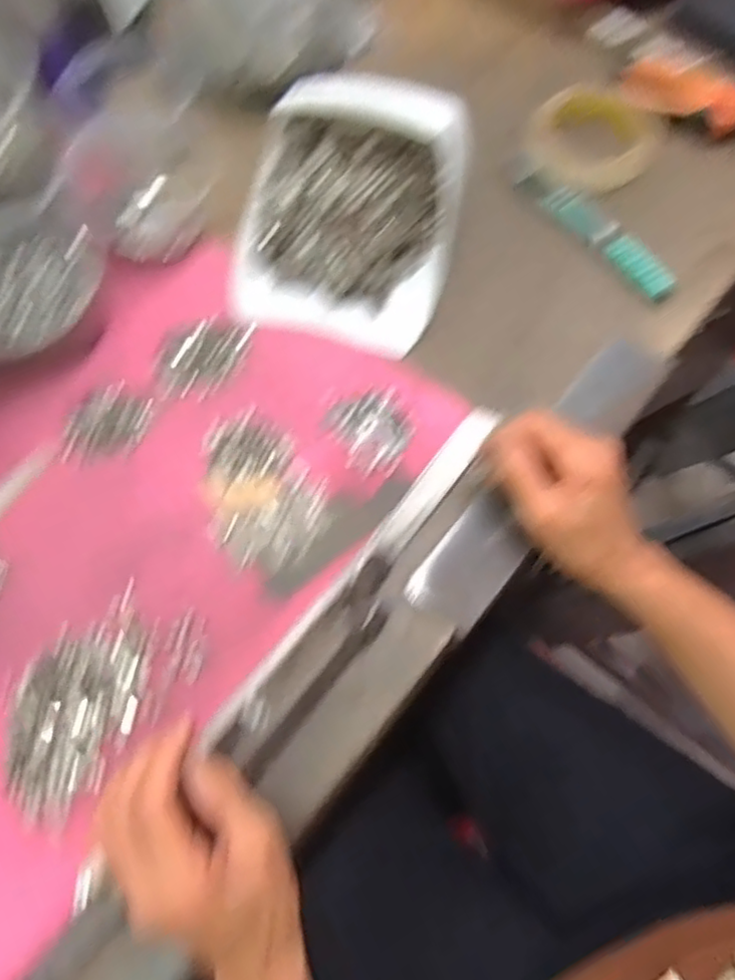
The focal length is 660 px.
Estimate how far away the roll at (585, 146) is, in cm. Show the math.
Opposite edges: (524, 139), (663, 139)
Actual size parallel to the image plane ≈ 11.4 cm
Apparent size = 663 - 524 = 139 px
Distance from the camera = focal length · actual size / apparent size = 660 · 11.4 / 139 = 54.1 cm
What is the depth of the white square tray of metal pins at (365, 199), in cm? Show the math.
Opposite edges: (383, 76), (316, 333)
Actual size parallel to the image plane ≈ 20.1 cm
Apparent size = √((383 - 316)² + (333 - 76)²) = 266 px
Distance from the camera = focal length · actual size / apparent size = 660 · 20.1 / 266 = 49.9 cm
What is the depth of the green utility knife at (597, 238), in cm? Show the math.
Opposite edges: (519, 164), (671, 295)
Actual size parallel to the image plane ≈ 15.9 cm
Apparent size = √((671 - 519)² + (295 - 164)²) = 201 px
Distance from the camera = focal length · actual size / apparent size = 660 · 15.9 / 201 = 52.2 cm
